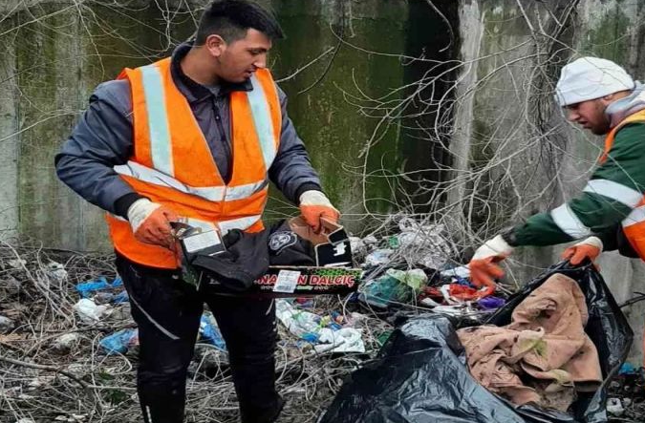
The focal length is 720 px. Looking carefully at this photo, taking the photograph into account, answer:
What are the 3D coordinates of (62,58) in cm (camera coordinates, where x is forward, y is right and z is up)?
(467, -165, 97)

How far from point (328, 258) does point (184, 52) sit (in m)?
0.82

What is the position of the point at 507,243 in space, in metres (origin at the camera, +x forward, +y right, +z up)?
(2.39, 0.62, -0.11)

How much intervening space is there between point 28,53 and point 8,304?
5.13 ft

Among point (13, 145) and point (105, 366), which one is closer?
point (105, 366)

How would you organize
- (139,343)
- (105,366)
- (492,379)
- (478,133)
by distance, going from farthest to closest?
(478,133), (105,366), (139,343), (492,379)

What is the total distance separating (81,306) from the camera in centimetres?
409

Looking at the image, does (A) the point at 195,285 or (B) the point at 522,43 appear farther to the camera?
(B) the point at 522,43

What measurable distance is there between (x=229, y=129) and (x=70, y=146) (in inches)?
19.2

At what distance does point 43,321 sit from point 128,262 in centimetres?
187

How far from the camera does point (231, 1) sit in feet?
7.58

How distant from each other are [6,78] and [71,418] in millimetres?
2494

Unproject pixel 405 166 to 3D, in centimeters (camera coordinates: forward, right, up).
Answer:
(522, 61, 33)

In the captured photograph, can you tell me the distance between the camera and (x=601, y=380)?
7.18 ft

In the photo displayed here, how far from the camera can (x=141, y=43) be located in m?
4.73

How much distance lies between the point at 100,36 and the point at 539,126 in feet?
9.22

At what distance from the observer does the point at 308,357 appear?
352cm

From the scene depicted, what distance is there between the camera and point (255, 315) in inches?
99.9

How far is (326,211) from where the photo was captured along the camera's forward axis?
2386 mm

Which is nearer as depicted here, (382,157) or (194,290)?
(194,290)

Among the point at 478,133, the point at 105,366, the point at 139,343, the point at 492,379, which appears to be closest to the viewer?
the point at 492,379

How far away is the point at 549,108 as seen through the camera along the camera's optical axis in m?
3.89

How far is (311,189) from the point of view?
249 cm
